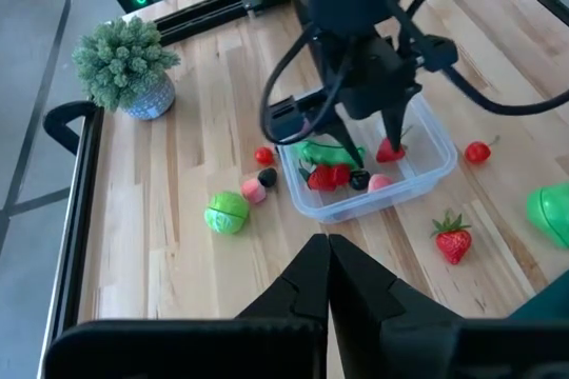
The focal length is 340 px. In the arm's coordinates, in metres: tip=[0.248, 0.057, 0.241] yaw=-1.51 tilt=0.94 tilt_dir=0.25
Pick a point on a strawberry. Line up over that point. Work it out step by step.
Strawberry: at (452, 241)
Spot straight below the gripper: (382, 353)
Error right in the picture ≈ 0.079 m
Error up in the picture ≈ 0.092 m
Picture right, in the arm's axes = (cos(yaw), sin(yaw)) = (cos(-1.51), sin(-1.51)) = (0.061, -0.998)
Picture up, in the arm's axes = (-sin(yaw), cos(yaw)) = (0.998, 0.061)
Move = error right * picture right + error up * picture up = 0.079 * (0.061, -0.998) + 0.092 * (0.998, 0.061) = (0.097, -0.073) m
Goal = tip + move = (0.248, 0.057) + (0.097, -0.073) = (0.345, -0.016) m
Distance to move = sqrt(0.097^2 + (-0.073)^2) = 0.121 m
Lined up before moving (within 0.02 m)? 0.121 >= 0.02, so no
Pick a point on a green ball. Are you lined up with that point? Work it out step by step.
Green ball: at (227, 212)
Spot straight below the gripper: (382, 353)
Error right in the picture ≈ -0.160 m
Error up in the picture ≈ 0.155 m
Picture right, in the arm's axes = (cos(yaw), sin(yaw)) = (cos(-1.51), sin(-1.51)) = (0.061, -0.998)
Picture up, in the arm's axes = (-sin(yaw), cos(yaw)) = (0.998, 0.061)
Move = error right * picture right + error up * picture up = -0.160 * (0.061, -0.998) + 0.155 * (0.998, 0.061) = (0.145, 0.169) m
Goal = tip + move = (0.248, 0.057) + (0.145, 0.169) = (0.393, 0.226) m
Distance to move = sqrt(0.145^2 + 0.169^2) = 0.223 m
Lined up (within 0.02 m)? 0.223 >= 0.02, so no
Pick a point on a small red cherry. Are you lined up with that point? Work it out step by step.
Small red cherry: at (476, 153)
Spot straight below the gripper: (382, 353)
Error right in the picture ≈ 0.128 m
Error up in the picture ≈ 0.195 m
Picture right, in the arm's axes = (cos(yaw), sin(yaw)) = (cos(-1.51), sin(-1.51)) = (0.061, -0.998)
Picture up, in the arm's axes = (-sin(yaw), cos(yaw)) = (0.998, 0.061)
Move = error right * picture right + error up * picture up = 0.128 * (0.061, -0.998) + 0.195 * (0.998, 0.061) = (0.202, -0.116) m
Goal = tip + move = (0.248, 0.057) + (0.202, -0.116) = (0.450, -0.059) m
Distance to move = sqrt(0.202^2 + (-0.116)^2) = 0.233 m
Lined up (within 0.02 m)? 0.233 >= 0.02, so no
